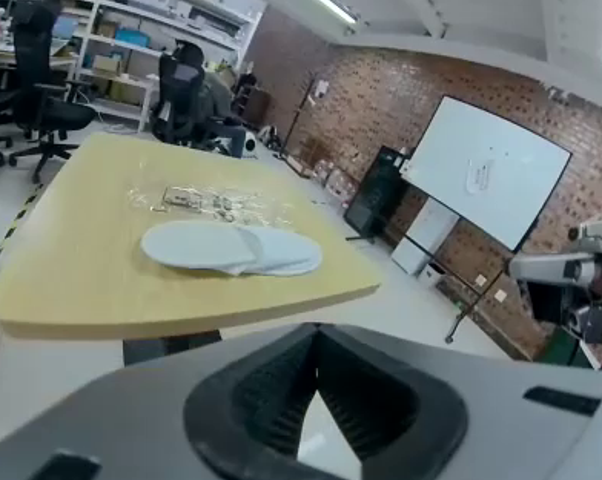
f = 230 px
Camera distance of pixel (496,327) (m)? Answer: 1.80
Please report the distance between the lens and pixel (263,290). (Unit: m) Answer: 0.32
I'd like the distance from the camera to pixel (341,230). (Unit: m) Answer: 2.53
